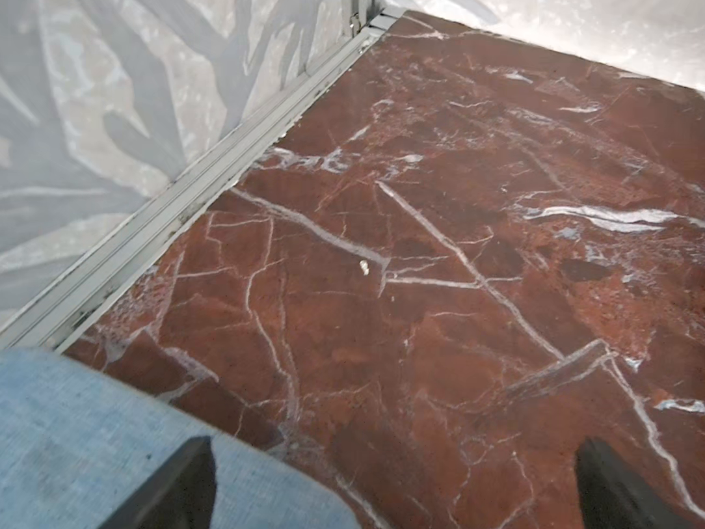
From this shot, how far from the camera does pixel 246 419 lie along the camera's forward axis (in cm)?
19.4

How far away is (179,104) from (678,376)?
13.59 inches

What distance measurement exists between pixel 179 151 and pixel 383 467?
26.5 cm

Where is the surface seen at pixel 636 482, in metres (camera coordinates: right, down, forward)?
(0.051, 0.036, 0.077)

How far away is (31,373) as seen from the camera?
0.170 meters

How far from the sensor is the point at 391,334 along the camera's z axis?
214 millimetres

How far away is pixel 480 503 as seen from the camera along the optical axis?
173 millimetres

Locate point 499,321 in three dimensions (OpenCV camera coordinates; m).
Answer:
(0.074, 0.026, 0.216)

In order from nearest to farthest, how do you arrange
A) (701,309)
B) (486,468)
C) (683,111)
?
(486,468) < (701,309) < (683,111)

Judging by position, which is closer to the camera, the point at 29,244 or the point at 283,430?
the point at 283,430

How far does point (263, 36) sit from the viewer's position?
1.222 feet

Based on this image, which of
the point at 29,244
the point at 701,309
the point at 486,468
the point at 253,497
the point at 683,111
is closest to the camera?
the point at 253,497

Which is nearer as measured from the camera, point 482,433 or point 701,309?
point 482,433

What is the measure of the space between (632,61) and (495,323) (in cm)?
32.9

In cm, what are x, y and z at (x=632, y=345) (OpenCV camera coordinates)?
(13.8, 3.7, 20.7)

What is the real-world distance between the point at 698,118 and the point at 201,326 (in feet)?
1.260

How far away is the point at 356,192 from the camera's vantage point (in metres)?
0.269

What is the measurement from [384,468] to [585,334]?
11.5 cm

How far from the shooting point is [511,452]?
0.598ft

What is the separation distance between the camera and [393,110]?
319mm

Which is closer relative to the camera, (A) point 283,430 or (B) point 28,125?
(A) point 283,430

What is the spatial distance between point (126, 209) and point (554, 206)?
0.287 metres

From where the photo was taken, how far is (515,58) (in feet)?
1.194
